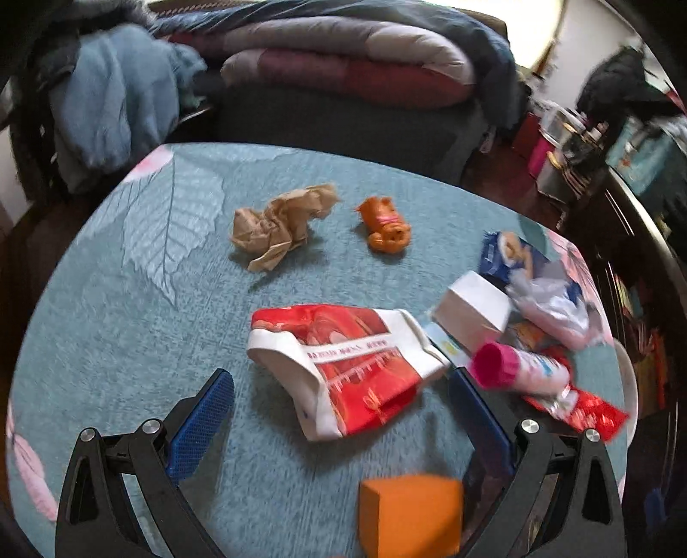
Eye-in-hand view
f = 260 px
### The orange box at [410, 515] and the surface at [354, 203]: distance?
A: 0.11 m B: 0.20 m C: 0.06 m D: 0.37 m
B

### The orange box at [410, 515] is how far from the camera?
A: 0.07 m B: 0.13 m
A

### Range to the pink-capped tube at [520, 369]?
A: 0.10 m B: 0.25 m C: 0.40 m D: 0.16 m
A

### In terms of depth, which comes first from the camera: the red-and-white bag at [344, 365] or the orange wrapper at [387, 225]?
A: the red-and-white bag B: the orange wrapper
A

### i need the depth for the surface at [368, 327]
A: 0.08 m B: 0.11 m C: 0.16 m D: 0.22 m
B

